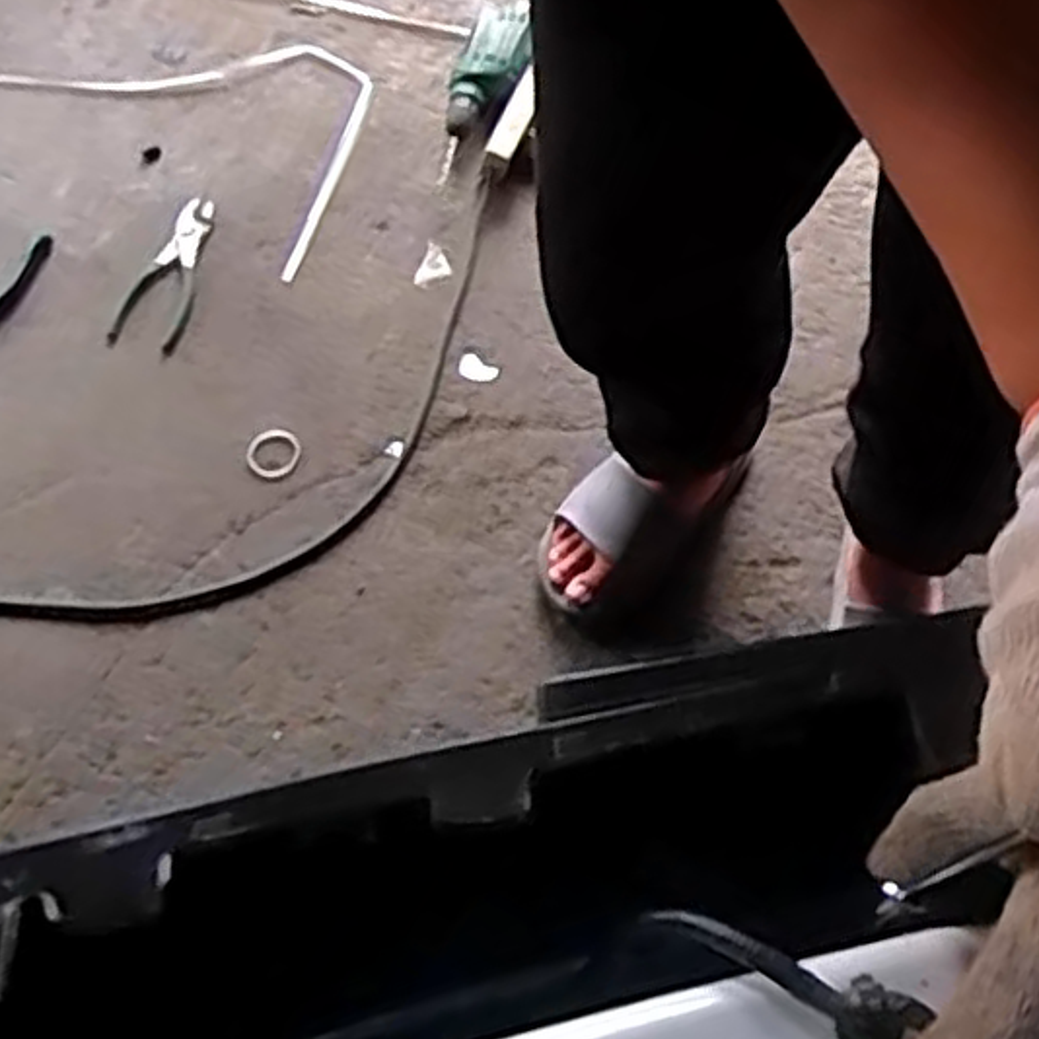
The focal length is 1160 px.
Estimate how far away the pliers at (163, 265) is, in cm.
128.2
